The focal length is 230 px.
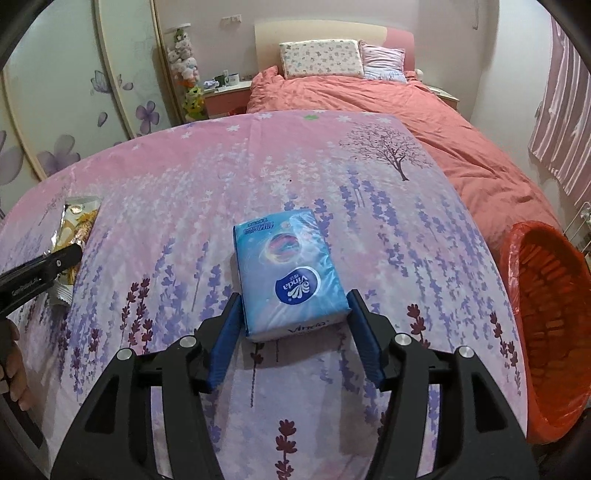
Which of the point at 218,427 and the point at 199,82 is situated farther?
the point at 199,82

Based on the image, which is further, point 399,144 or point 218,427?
point 399,144

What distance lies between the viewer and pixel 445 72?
1.509 m

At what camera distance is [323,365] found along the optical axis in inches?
4.09

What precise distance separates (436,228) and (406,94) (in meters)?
1.602

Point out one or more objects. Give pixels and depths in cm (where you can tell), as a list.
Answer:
- coral duvet (369,99): 110.2 cm
- wrapper (74,236)
- blue tissue pack (288,277): 11.0 cm
- red bag (547,332)

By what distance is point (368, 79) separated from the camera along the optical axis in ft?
4.655

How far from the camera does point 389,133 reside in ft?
0.846

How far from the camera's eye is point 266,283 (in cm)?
10.9

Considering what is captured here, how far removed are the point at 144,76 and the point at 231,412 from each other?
6.678ft

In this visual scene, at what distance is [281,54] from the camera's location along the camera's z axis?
1353mm

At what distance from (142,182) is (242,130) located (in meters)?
0.144

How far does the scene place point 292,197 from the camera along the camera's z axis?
0.182m

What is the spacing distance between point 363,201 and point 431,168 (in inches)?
4.37

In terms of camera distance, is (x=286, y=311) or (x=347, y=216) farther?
(x=347, y=216)

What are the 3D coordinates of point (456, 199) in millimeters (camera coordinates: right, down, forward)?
(154, -39, 177)

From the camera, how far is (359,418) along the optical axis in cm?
8.4

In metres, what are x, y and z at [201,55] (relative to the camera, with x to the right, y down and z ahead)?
(-0.820, -1.612, 1.373)
